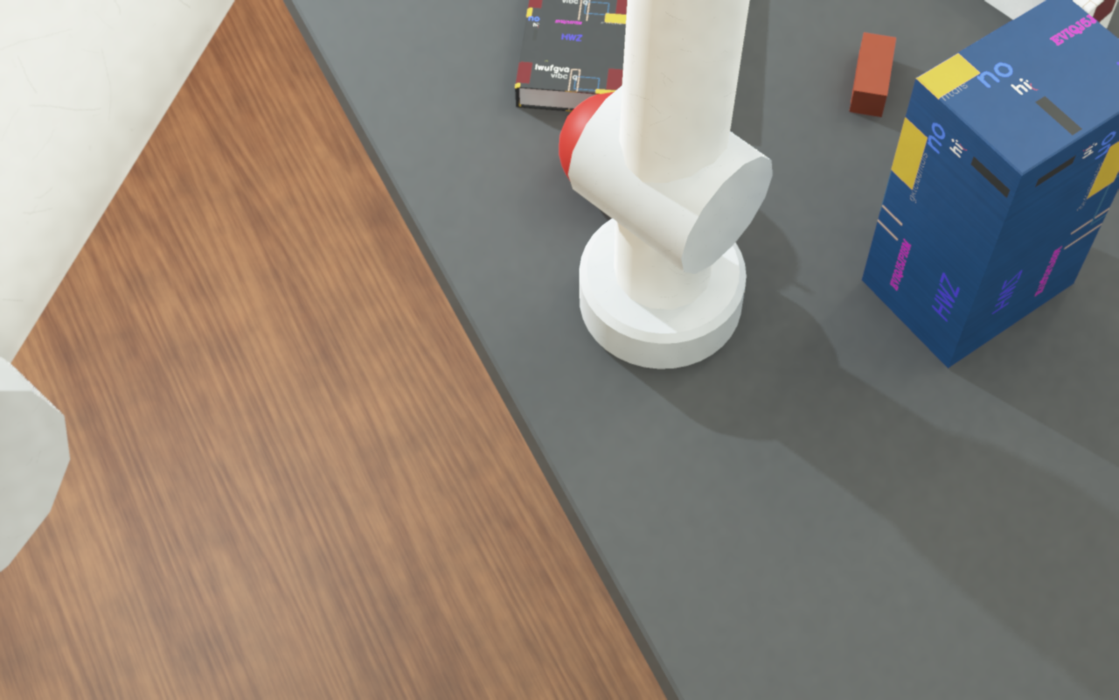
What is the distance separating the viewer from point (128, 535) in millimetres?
1705

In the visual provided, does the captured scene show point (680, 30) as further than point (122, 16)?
Yes

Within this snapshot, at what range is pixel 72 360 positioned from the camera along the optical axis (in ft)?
5.97

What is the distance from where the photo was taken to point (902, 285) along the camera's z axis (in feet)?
2.93

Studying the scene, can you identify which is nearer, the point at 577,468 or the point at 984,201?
the point at 984,201

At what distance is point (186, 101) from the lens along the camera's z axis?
6.613ft

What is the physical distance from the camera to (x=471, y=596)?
5.460 feet

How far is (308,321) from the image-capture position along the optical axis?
1843 millimetres

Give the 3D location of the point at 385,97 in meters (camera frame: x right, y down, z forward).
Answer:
(-0.109, -0.159, 1.006)

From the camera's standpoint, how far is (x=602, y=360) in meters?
0.90

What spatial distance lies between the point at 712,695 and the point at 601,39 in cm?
42.2

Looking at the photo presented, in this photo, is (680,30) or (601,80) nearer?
(680,30)

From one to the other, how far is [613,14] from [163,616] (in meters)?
0.92

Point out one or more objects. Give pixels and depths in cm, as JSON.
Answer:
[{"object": "box", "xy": [999, 178], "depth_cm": 76.3}]

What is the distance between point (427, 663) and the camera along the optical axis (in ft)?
5.34

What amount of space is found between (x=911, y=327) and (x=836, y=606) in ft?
0.58

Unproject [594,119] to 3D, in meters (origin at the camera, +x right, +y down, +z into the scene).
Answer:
(0.017, -0.116, 0.802)

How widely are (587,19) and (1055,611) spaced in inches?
18.04
